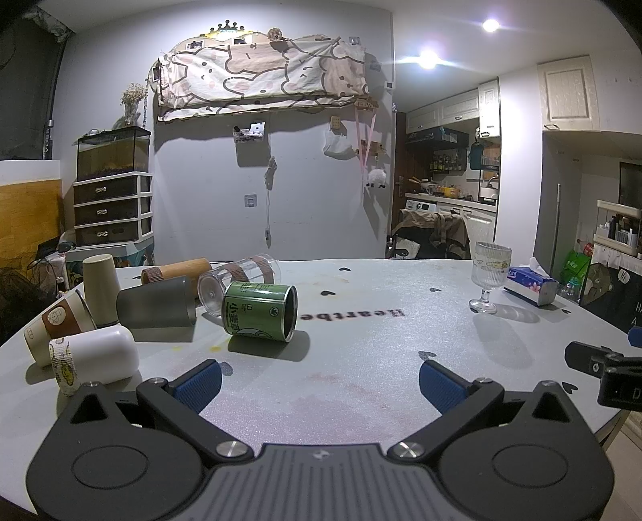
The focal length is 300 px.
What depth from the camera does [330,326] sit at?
1.457ft

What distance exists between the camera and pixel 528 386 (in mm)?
287

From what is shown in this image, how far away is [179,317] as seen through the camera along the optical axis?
1.314ft

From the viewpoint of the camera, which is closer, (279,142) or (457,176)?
(279,142)

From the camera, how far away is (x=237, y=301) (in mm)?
364

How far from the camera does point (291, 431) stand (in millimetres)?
244

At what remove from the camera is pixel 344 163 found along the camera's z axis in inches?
50.87

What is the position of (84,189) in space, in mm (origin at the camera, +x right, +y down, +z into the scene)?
(-971, -426, 896)

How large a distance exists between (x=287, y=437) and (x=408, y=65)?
8.409 feet

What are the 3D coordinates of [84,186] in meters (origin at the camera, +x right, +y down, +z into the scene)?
(-0.975, -0.438, 0.891)

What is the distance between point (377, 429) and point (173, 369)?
0.782 ft

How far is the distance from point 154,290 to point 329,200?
108.3 centimetres

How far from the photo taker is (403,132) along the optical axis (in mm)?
3257

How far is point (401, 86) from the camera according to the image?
7.500 feet

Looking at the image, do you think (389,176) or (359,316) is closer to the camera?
(359,316)

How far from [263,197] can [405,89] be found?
2.163 meters

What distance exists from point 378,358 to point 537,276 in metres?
0.450

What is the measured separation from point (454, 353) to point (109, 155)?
53.41 inches

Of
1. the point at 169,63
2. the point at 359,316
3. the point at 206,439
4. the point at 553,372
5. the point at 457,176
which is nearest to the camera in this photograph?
the point at 206,439

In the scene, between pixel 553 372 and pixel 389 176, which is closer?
pixel 553 372

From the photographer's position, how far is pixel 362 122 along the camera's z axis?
122.2 centimetres

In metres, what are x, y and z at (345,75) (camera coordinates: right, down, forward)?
(0.114, -0.986, 1.097)

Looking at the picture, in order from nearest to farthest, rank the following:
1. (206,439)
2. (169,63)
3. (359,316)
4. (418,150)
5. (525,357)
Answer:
1. (206,439)
2. (525,357)
3. (359,316)
4. (169,63)
5. (418,150)
